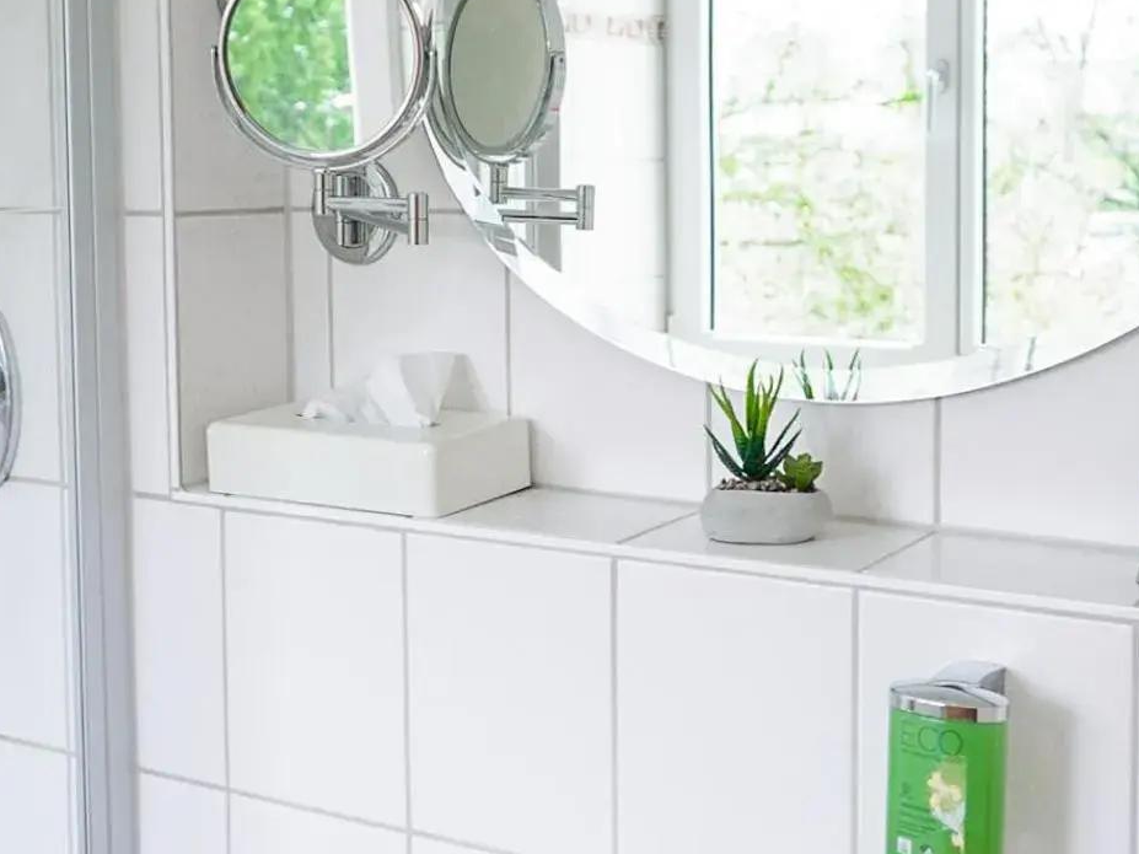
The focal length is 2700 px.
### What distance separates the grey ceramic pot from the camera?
Approximately 1.88 m

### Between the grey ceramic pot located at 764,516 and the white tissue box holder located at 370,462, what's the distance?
Approximately 0.32 m

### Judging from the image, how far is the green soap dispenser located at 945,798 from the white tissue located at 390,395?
Approximately 0.59 m

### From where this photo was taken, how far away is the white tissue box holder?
Approximately 2.01 m

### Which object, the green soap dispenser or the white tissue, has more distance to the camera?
The white tissue

